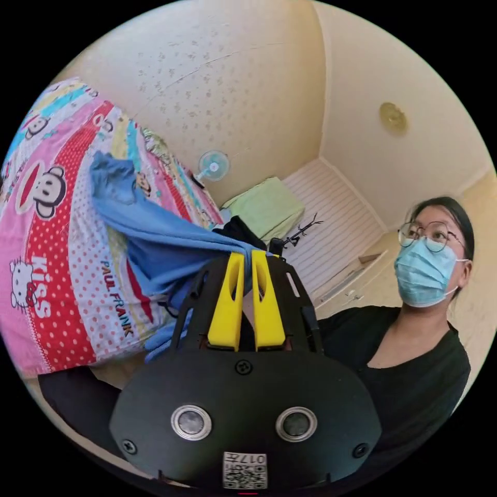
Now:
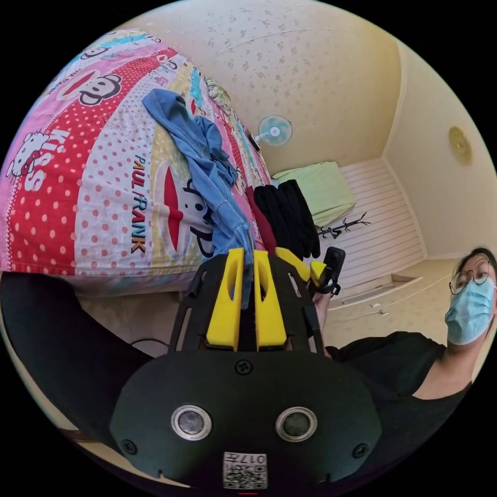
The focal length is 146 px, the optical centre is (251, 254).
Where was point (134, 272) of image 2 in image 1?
[131, 347]
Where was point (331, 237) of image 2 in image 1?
[291, 246]
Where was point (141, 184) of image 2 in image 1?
[113, 285]
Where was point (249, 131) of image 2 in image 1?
[190, 171]
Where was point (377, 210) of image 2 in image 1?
[327, 207]
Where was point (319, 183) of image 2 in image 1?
[266, 200]
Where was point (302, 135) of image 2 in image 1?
[239, 161]
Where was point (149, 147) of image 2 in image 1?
[107, 247]
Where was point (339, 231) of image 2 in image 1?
[298, 238]
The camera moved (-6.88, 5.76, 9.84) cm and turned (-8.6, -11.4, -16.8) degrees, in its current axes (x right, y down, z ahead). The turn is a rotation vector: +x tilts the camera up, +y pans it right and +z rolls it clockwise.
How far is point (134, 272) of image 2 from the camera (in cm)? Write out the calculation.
In image 1: (131, 347)
Lens distortion: too large to triangulate
Depth ≈ 16.9 cm
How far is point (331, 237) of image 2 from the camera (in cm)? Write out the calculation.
In image 1: (291, 246)
Lens distortion: too large to triangulate
Depth ≈ 215.3 cm
